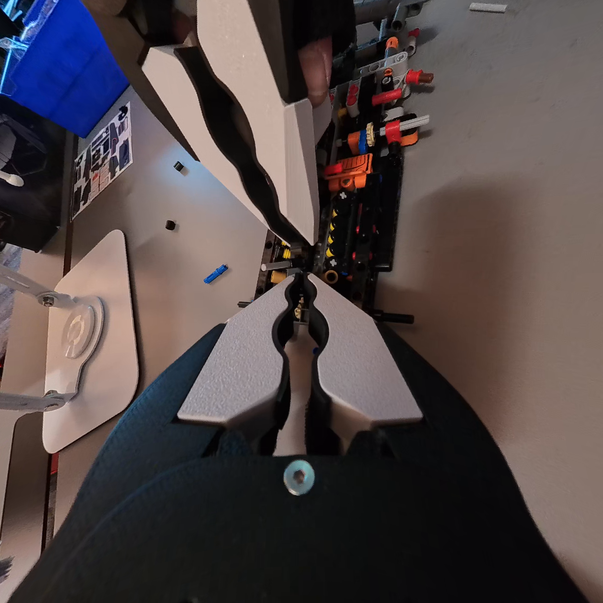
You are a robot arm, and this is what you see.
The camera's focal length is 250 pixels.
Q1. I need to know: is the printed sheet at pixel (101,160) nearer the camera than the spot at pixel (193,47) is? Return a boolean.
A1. false

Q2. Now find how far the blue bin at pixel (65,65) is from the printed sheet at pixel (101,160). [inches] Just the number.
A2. 5.1

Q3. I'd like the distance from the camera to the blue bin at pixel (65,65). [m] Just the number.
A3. 0.375

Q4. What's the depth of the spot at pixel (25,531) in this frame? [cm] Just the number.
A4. 26.1

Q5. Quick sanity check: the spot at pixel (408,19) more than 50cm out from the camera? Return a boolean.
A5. false

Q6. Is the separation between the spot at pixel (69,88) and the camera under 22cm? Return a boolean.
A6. false

